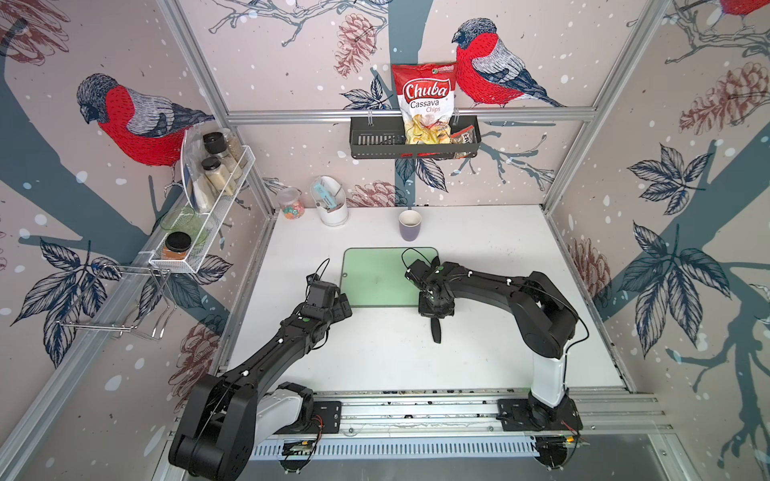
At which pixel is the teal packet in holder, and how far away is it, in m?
(328, 199), 1.061 m
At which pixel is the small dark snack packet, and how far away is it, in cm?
(468, 135), 87.6 cm
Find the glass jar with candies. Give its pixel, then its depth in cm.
(291, 201), 114.8 cm
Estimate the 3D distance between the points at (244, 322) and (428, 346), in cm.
58.0
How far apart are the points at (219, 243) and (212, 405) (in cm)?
62.2
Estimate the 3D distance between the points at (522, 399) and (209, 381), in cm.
72.4
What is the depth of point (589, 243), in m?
1.019
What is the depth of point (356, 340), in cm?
87.9
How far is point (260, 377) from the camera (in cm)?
46.4
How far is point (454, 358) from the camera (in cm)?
85.2
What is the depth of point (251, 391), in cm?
43.1
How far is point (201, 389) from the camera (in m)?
0.423
